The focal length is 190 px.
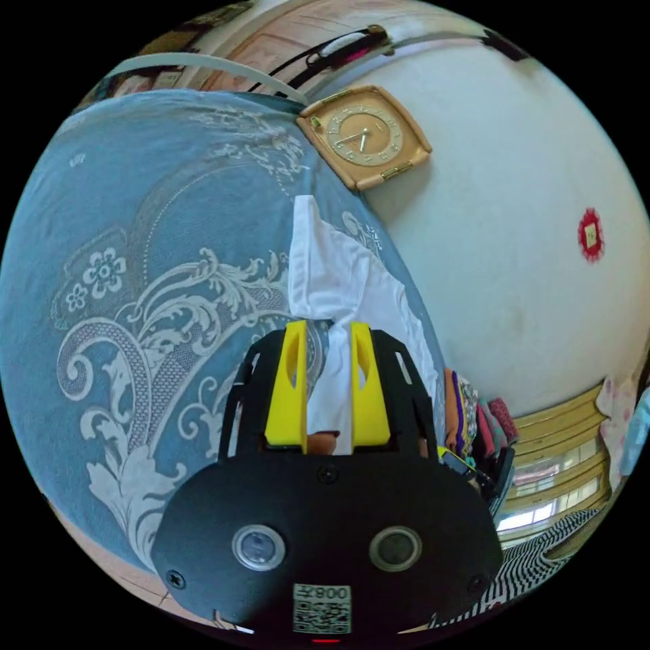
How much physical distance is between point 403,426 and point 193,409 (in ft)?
0.400

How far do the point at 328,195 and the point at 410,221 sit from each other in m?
0.387

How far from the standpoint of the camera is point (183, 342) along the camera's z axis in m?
0.107

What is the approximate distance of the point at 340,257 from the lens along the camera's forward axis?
0.989 feet

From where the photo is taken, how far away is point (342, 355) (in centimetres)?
21.5

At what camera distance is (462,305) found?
0.700m

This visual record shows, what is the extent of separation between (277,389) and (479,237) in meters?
0.803

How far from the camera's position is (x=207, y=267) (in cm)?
13.2

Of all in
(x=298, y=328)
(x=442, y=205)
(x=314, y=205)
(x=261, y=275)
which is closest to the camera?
(x=298, y=328)

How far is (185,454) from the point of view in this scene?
8.4 centimetres

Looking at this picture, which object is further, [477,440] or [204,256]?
[477,440]

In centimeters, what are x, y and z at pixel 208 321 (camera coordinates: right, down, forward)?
(-8.7, -0.7, 12.5)

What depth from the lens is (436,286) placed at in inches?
27.26

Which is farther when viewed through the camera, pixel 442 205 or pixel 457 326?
pixel 457 326

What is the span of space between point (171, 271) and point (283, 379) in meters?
0.118

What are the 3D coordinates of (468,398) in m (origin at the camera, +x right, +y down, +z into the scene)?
(0.647, 0.307, 0.695)

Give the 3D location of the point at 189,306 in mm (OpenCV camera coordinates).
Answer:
(-99, -18, 116)

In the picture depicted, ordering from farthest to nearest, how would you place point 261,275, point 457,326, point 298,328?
1. point 457,326
2. point 261,275
3. point 298,328

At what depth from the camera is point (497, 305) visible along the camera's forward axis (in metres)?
0.623

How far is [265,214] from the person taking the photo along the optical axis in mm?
199

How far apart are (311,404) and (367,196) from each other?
2.269 feet

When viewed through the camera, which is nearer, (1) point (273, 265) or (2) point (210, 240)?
(2) point (210, 240)

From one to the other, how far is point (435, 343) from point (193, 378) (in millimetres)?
849
